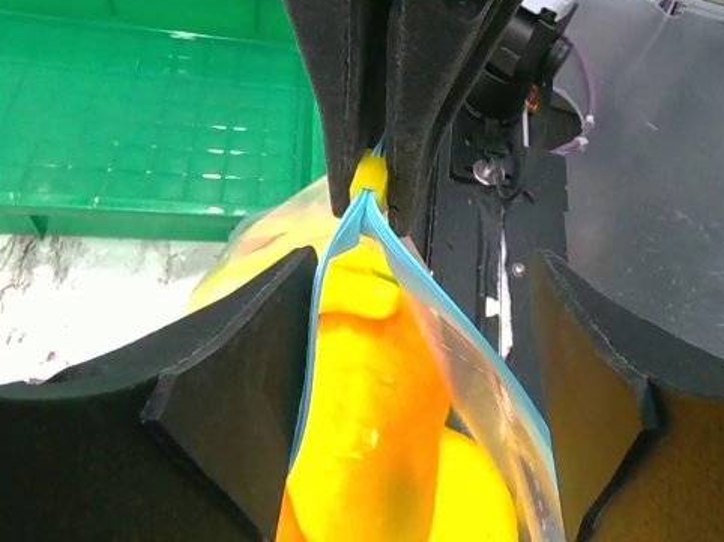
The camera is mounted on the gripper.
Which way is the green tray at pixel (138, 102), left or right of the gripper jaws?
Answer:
Left
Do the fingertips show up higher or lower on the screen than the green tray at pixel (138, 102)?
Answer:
Lower
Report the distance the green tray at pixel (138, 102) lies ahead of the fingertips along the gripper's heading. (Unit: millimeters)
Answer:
About 290 mm
